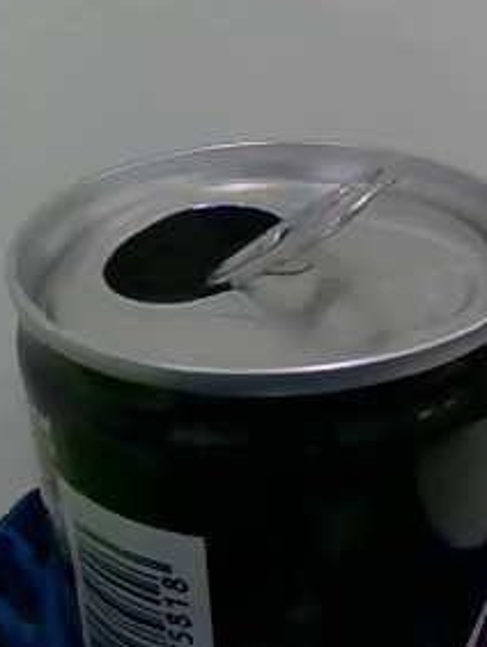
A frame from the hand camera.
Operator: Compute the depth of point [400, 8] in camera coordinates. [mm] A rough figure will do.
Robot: 194 millimetres.
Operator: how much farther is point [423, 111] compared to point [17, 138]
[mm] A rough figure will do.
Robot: 30 millimetres.
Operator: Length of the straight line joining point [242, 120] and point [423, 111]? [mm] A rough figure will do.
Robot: 46 millimetres.
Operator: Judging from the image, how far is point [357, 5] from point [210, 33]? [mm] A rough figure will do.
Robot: 34 millimetres.
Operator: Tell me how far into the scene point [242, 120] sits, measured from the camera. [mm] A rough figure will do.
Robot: 195 millimetres.
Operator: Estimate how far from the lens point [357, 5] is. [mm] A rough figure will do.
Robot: 191 millimetres.
